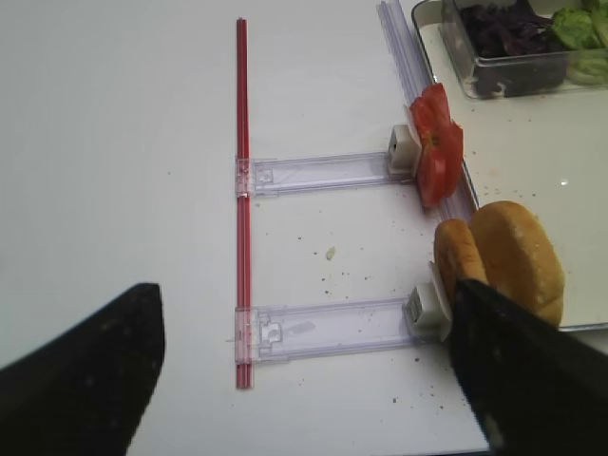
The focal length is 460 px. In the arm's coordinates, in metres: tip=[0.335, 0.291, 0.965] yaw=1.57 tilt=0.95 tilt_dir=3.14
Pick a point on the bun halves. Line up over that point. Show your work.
Bun halves: pixel (500, 262)
Spot straight below the gripper: (304, 432)
Error right in the picture ≈ 0.118 m
Error up in the picture ≈ 0.082 m
Picture right, in the arm's axes = (cos(yaw), sin(yaw)) = (cos(1.57), sin(1.57)) = (0.001, 1.000)
Picture up, in the arm's axes = (-sin(yaw), cos(yaw)) = (-1.000, 0.001)
Move = error right × picture right + error up × picture up = 0.118 × (0.001, 1.000) + 0.082 × (-1.000, 0.001) = (-0.082, 0.118) m
Target = tip + move = (0.335, 0.291) + (-0.082, 0.118) = (0.253, 0.409) m
Distance to move = √((-0.082)² + 0.118²) = 0.144 m
Lined up before moving (within 0.02 m)? 0.144 ≥ 0.02, so no
